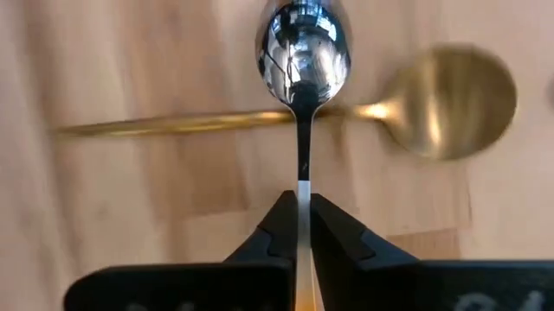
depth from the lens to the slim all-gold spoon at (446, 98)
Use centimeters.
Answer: 9.8 cm.
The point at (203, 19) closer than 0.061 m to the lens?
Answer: No.
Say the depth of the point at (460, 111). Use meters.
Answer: 0.096 m.
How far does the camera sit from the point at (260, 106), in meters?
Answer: 0.117 m.
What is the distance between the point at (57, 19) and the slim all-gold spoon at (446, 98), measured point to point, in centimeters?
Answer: 16.3 cm.
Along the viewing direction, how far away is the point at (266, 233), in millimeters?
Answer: 70 mm.
